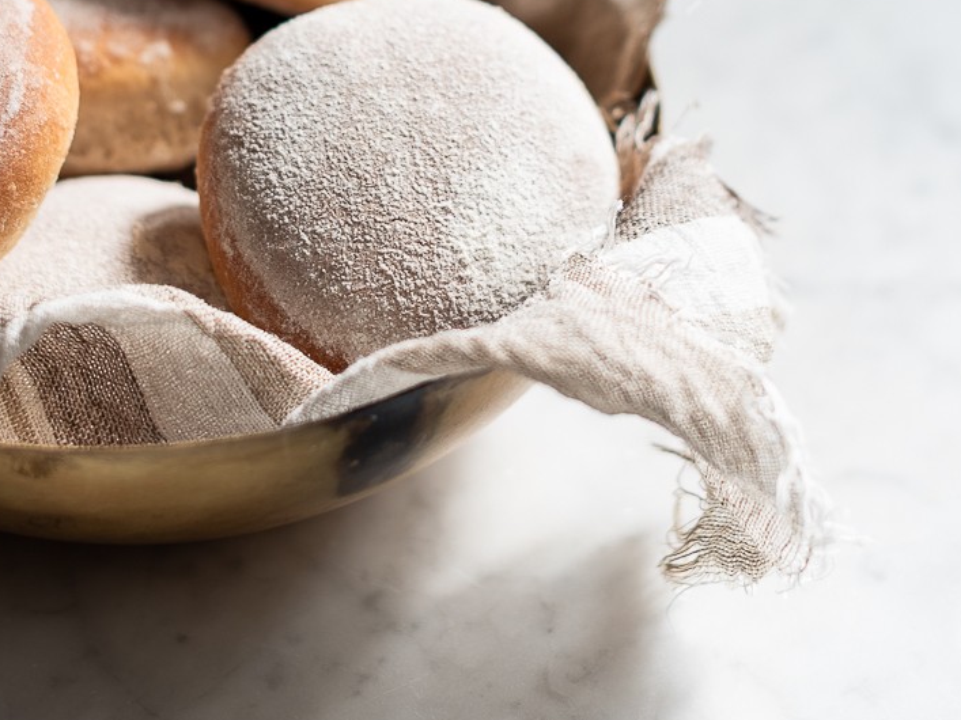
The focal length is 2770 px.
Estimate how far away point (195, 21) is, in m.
0.704
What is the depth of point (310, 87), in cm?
62.2
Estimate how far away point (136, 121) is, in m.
0.685
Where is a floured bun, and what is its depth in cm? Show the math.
Position in the image: (398, 171)
Opposite edges: (207, 223), (602, 121)
Size in pixels = √((602 − 207)² + (223 − 121)²) = 408 px
Physical size ≈ 9.0 cm
Distance = focal length × physical size / size in pixels = 2770 × 9.0 / 408 = 61.1 cm
